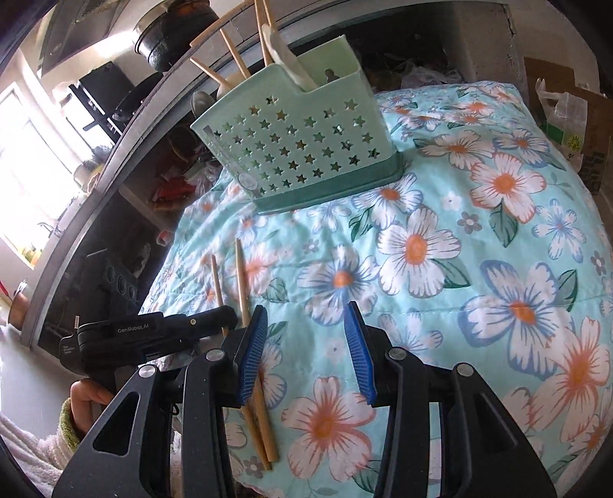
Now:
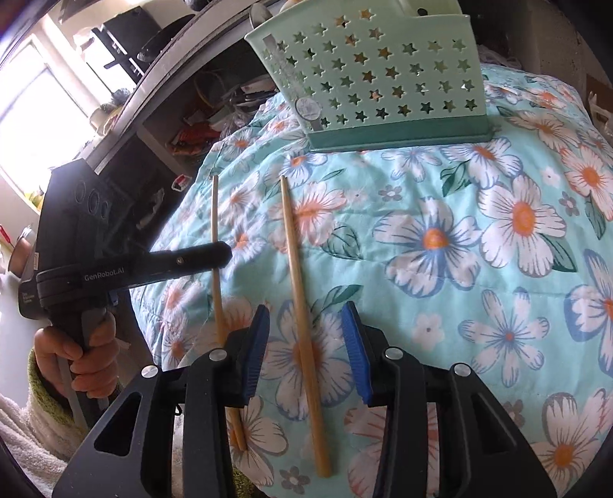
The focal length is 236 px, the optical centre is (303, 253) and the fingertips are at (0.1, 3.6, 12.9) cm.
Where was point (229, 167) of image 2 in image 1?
[199, 231]
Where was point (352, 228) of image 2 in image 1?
[282, 279]
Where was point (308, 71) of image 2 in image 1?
[240, 153]
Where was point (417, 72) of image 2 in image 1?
[320, 139]
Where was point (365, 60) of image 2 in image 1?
[278, 139]
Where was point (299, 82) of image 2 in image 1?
[236, 161]
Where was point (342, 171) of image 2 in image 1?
[277, 232]
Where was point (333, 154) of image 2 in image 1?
[272, 216]
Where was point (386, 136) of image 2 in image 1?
[311, 195]
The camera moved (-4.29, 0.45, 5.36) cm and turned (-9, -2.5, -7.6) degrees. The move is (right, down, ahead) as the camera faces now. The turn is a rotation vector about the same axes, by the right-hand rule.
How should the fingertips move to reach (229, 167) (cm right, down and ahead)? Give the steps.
Same point in image 1: (199, 231)
Lens distortion: too large to triangulate
Depth by eye ≈ 28.0 cm
Right of the camera ≈ -9.5 cm
Down from the camera ≈ -11.0 cm
Offset = (right, down, depth) - fingertips = (-9.5, -11.0, 28.0) - (0.1, 3.6, 12.9) = (-9.6, -14.6, 15.1) cm
Would the fingertips close on that exact spot? no
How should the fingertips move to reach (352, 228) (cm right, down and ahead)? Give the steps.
Same point in image 1: (282, 279)
Lens distortion: small
With the camera's turn undone = (282, 279) rotated by (9, 2.5, 7.6) degrees = (292, 240)
Parallax in x = 292 - 352 = -60 px
Pixels from centre = 292 - 303 = -11 px
Depth = (focal length · move right - pixels from centre · move ahead) / parallax = (236 · (-4.29) - (-11) · 5.36) / (-60) = (-1012.44 - (-58.96)) / (-60) = -953.48 / (-60) = 15.9 cm
Right of the camera = (x - centre x) · depth / focal length = (352 - 303) · 15.9 / 236 = 3.3 cm
Down from the camera = (y - centre y) · depth / focal length = (228 - 253) · 15.9 / 236 = -1.7 cm
Offset = (right, down, depth) - fingertips = (3.3, -1.7, 15.9) - (0.1, 3.6, 12.9) = (3.2, -5.3, 3.0) cm
Would the fingertips close on that exact spot? no
